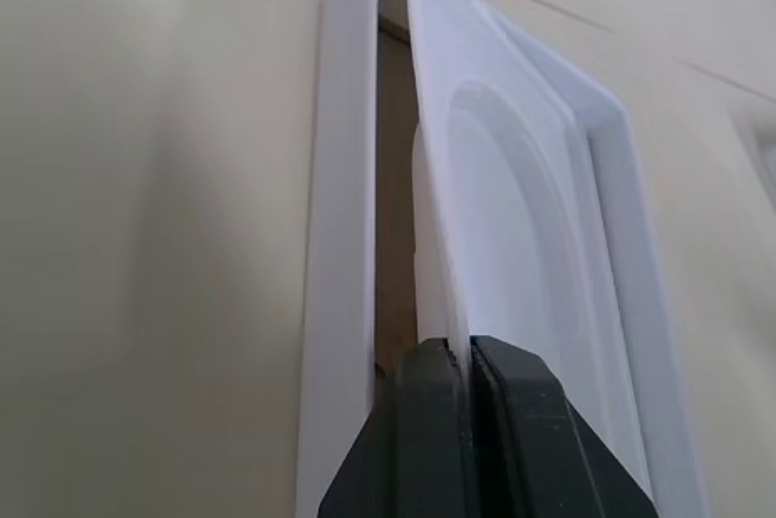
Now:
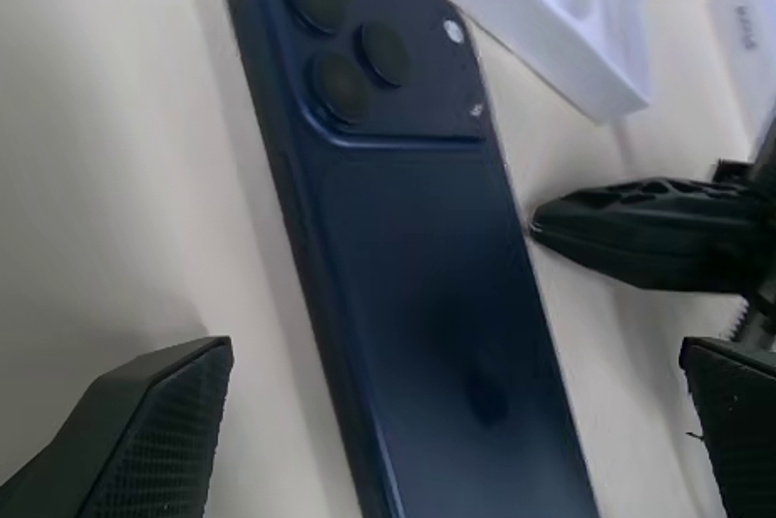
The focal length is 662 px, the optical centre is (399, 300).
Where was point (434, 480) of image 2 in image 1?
out of view
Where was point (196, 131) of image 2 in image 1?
out of view
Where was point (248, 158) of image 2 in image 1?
out of view
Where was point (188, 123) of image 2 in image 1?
out of view
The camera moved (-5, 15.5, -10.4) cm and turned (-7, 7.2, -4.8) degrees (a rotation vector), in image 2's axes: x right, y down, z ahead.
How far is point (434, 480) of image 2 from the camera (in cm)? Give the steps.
In image 1: out of view, so can't triangulate
Estimated depth ≈ 12.7 cm
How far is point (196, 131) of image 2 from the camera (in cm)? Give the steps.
In image 1: out of view, so can't triangulate
Estimated depth ≈ 11.2 cm
